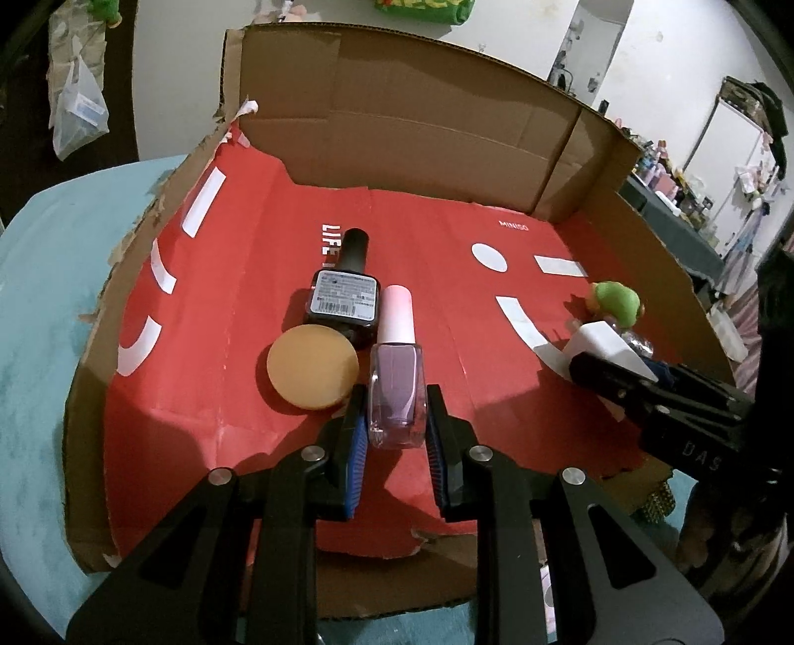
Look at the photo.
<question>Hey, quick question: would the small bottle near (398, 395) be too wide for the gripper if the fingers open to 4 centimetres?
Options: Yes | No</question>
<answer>No</answer>
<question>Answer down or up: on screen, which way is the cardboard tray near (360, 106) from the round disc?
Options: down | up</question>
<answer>up</answer>
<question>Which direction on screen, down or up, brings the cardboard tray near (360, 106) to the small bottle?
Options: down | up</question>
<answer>down</answer>
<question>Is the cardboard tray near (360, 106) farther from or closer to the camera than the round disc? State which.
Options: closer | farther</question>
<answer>farther</answer>
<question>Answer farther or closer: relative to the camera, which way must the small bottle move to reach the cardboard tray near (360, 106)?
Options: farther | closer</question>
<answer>farther</answer>
